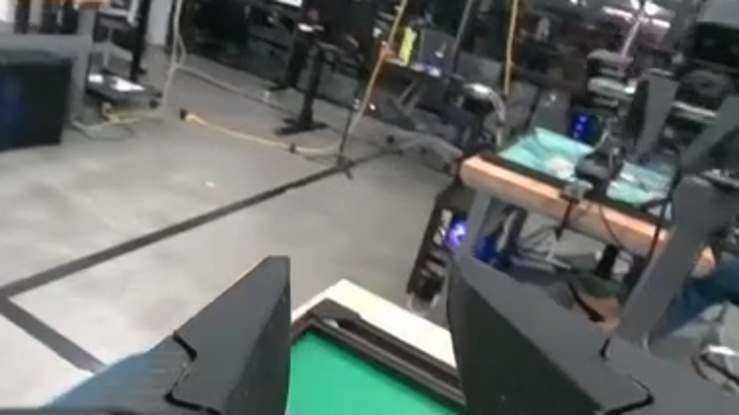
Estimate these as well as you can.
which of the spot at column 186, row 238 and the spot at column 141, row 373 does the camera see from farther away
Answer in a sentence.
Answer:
Between the spot at column 186, row 238 and the spot at column 141, row 373, the one lying at greater depth is the spot at column 186, row 238.
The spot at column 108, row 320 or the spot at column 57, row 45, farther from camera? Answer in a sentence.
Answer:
Measured from the camera, the farther of the spot at column 108, row 320 and the spot at column 57, row 45 is the spot at column 57, row 45.
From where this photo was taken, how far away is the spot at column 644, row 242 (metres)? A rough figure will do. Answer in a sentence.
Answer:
The camera is separated from the spot at column 644, row 242 by 1.9 meters.
